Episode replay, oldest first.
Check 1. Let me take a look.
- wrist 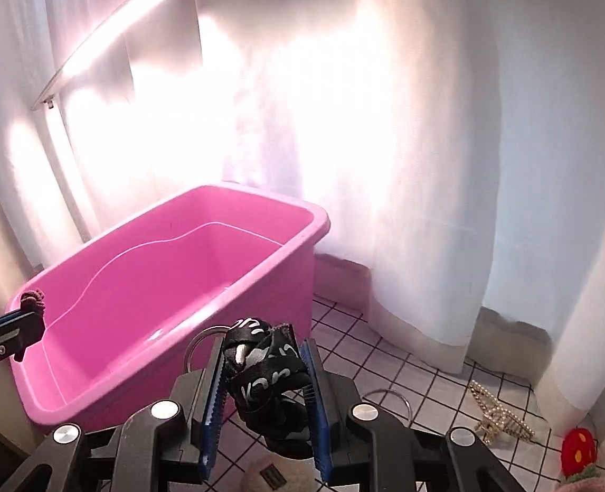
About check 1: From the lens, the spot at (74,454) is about 5 cm away.
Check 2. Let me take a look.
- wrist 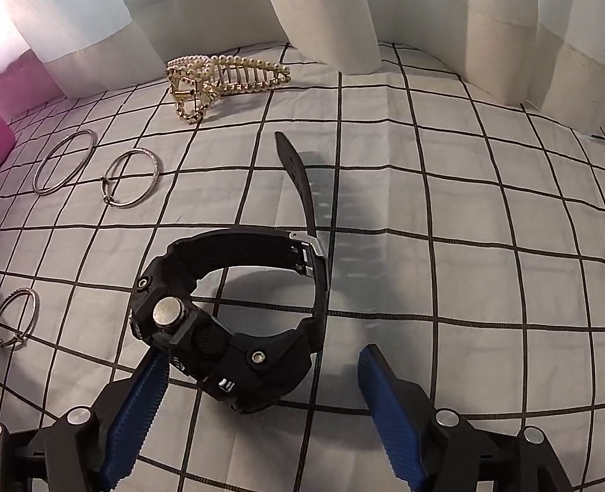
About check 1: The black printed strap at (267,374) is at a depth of 10 cm.
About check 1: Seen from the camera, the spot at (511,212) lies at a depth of 29 cm.
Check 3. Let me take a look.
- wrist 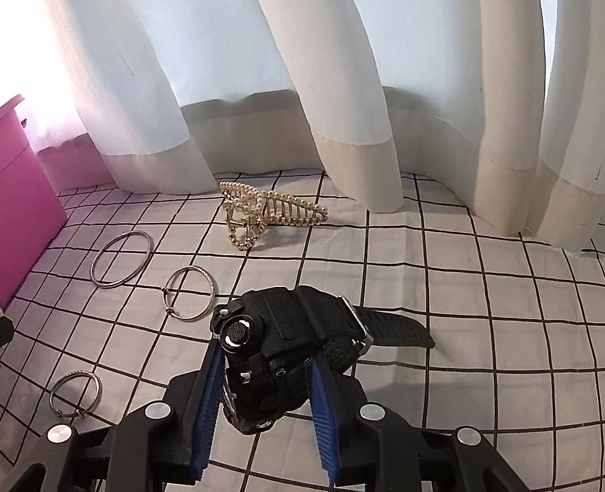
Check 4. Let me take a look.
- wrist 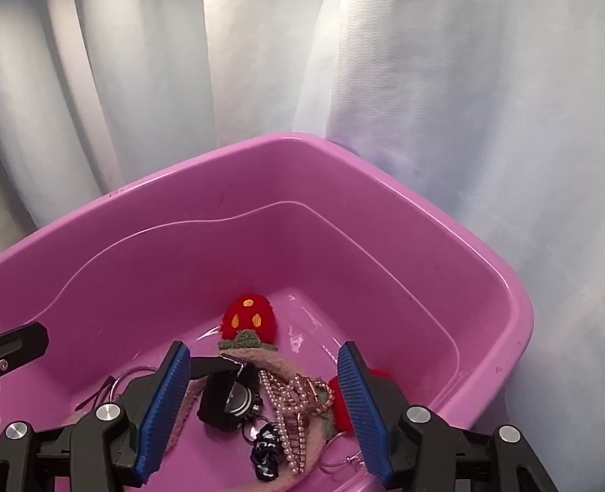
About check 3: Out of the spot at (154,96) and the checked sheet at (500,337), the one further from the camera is the spot at (154,96).
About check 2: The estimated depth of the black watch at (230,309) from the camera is 14 cm.
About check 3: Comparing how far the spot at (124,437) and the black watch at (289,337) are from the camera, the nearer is the spot at (124,437).
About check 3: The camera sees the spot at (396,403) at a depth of 17 cm.
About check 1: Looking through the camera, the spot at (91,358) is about 38 cm away.
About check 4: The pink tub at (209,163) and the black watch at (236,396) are 20 cm apart.
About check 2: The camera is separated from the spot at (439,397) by 11 cm.
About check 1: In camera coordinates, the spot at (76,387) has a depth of 33 cm.
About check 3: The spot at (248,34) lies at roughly 25 cm from the camera.
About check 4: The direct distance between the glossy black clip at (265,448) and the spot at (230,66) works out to 34 cm.
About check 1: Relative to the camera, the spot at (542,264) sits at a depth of 29 cm.
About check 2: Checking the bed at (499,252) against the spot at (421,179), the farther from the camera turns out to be the spot at (421,179).
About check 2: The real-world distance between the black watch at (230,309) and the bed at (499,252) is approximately 13 cm.
